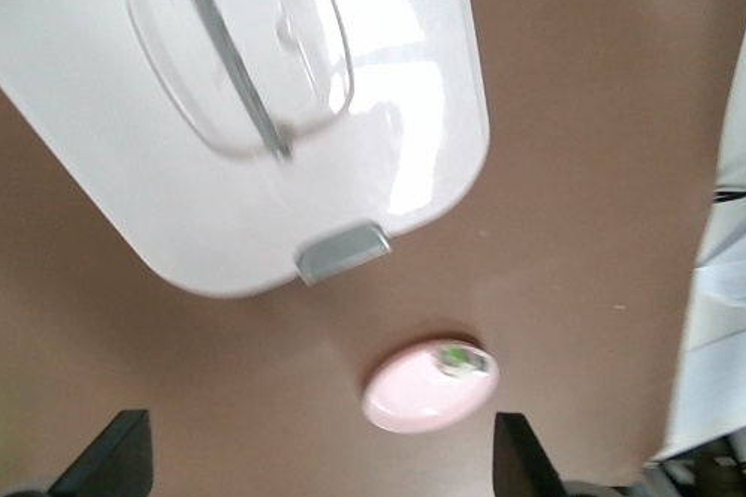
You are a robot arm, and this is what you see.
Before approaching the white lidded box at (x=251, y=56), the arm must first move 45 millimeters left and 137 millimeters up.
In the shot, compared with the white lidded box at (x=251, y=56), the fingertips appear lower.
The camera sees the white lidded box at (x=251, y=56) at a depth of 300 millimeters.
